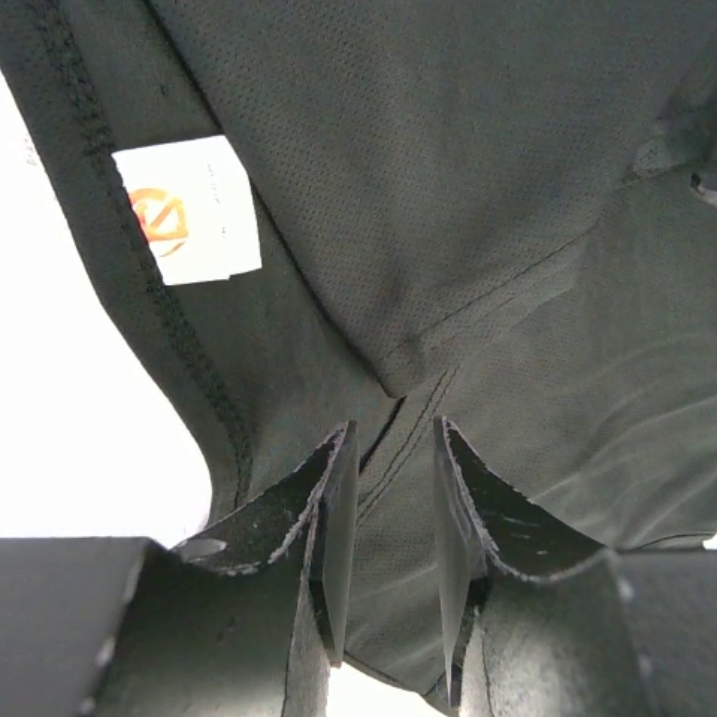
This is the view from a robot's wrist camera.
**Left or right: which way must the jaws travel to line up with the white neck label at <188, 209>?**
Left.

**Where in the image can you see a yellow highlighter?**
I don't see any yellow highlighter in this image.

